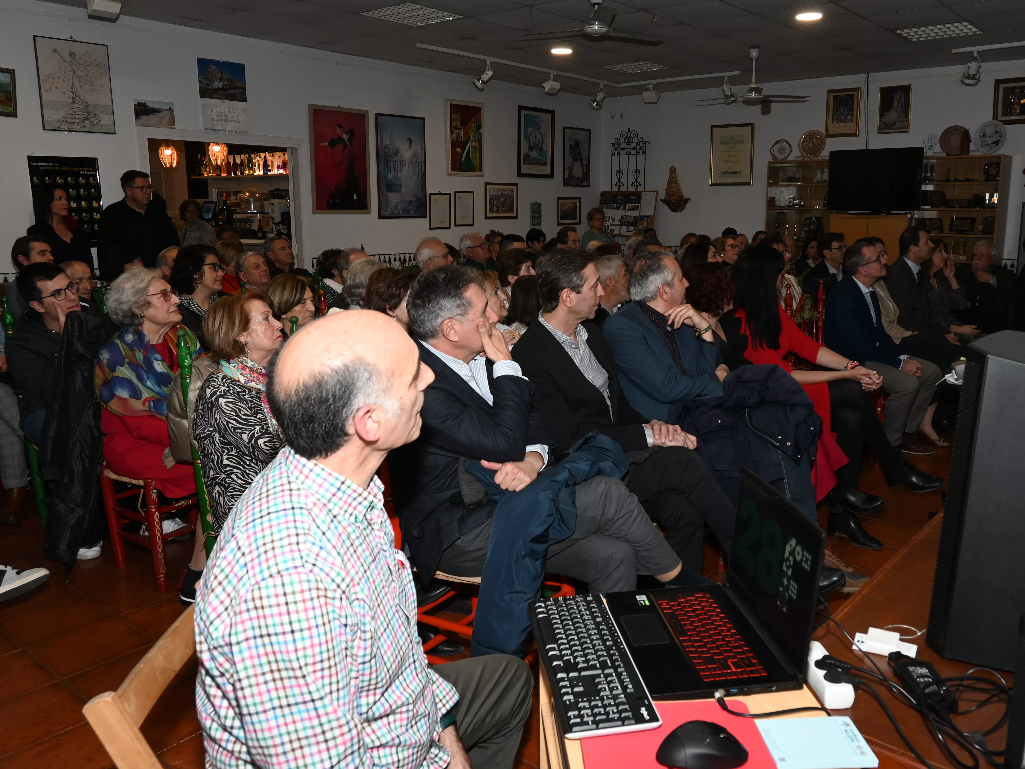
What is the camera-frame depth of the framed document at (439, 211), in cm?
916.6
